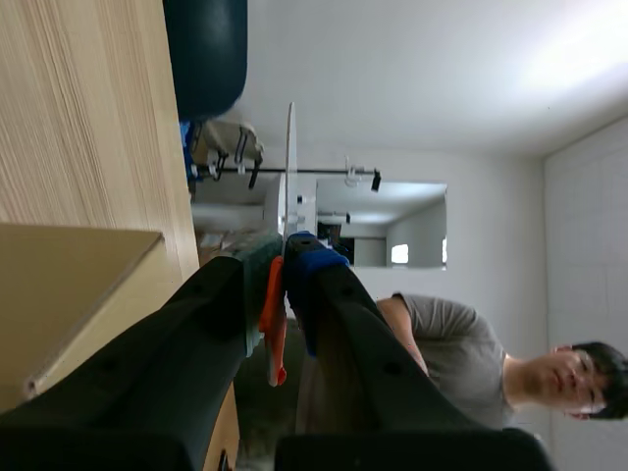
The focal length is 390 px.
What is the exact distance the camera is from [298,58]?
1.567 meters

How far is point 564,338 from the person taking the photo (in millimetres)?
2229

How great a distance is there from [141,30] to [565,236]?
2.481m

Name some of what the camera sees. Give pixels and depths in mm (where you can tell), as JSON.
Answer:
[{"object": "person", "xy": [446, 347], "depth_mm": 970}, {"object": "cardboard box", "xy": [69, 295], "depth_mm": 142}, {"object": "white disc", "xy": [291, 167]}]

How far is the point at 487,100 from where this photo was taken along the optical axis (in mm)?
1810

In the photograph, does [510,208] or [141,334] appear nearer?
[141,334]

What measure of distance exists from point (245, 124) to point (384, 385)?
7.301ft

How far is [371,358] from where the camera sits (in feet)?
0.222

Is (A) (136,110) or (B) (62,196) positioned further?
(A) (136,110)

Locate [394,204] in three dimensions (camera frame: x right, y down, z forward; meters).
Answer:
(0.552, -0.211, 2.828)

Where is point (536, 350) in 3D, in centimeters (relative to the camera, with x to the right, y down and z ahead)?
(135.3, 73.6, 237.5)

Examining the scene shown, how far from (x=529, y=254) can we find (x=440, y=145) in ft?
2.943

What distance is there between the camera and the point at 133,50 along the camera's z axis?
0.363 metres

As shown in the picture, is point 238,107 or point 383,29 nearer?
point 383,29

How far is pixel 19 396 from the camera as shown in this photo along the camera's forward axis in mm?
108

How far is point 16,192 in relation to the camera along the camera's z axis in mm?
230

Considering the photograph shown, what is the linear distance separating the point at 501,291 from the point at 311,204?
133.4cm

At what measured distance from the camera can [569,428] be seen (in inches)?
85.78
